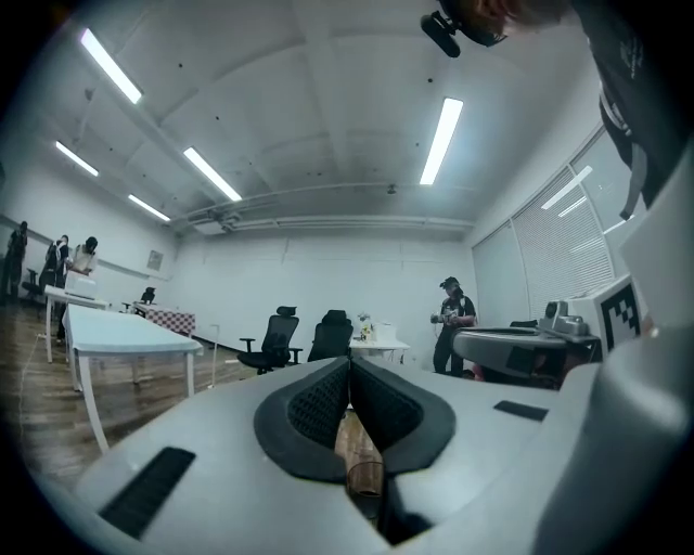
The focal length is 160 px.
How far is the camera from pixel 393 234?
320.4 cm

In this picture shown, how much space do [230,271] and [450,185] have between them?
15.421 feet

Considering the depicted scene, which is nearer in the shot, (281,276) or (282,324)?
(282,324)

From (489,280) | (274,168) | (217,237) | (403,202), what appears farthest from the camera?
(217,237)

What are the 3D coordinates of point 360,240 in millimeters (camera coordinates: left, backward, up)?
(-246, -3233, 743)

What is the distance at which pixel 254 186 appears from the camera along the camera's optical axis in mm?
3041

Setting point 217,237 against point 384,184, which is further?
point 217,237

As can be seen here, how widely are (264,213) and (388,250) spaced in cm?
296.5

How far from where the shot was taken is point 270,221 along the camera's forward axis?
2926 mm

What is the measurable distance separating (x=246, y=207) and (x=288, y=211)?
0.948 meters

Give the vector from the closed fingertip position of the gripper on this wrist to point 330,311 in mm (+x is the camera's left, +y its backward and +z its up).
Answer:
(324, -2694, -554)

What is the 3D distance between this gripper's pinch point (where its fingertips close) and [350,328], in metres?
1.998

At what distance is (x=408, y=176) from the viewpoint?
9.243 ft

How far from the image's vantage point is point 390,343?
1.686 meters

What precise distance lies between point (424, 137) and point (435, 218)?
1.376m

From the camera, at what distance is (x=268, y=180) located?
110.29 inches

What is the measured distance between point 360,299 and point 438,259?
1.719 m

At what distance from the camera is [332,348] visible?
73.59 inches

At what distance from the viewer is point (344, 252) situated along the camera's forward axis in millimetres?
3195

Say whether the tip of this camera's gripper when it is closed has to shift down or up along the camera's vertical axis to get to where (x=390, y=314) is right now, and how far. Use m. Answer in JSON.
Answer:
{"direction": "down", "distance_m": 0.617}

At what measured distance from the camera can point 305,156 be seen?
8.316ft

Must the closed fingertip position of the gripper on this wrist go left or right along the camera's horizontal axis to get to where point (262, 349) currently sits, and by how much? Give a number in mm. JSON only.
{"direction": "left", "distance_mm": 1171}

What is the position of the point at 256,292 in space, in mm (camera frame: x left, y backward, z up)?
(1916, -3147, -318)

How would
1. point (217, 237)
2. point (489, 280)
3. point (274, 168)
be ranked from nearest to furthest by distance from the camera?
point (489, 280), point (274, 168), point (217, 237)

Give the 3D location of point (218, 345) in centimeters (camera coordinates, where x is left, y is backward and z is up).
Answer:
(287.0, -290.9, -151.6)

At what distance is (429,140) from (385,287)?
2663 mm

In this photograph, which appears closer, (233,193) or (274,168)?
(233,193)
